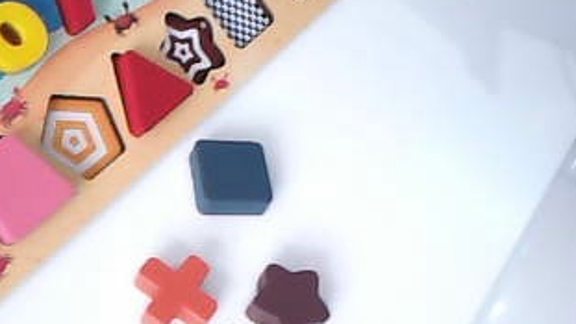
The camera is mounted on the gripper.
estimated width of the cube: 3.4 cm
